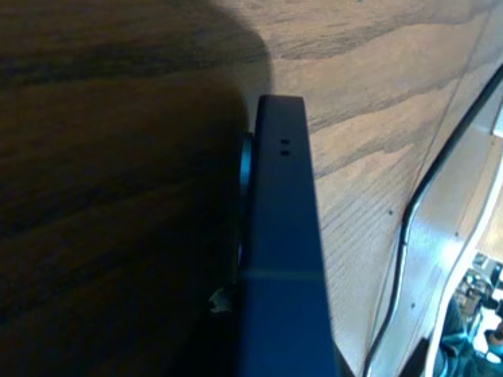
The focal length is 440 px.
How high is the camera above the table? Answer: 4.5 centimeters.
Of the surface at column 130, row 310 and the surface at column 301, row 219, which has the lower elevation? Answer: The surface at column 130, row 310.
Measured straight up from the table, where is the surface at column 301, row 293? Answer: 2.8 centimeters.
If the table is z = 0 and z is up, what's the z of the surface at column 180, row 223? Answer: 0.0 centimeters.
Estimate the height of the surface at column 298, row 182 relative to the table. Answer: 1.7 centimeters.
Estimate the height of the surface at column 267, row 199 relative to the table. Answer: 1.7 centimeters.
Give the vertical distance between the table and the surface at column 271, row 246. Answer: 2.2 centimeters.
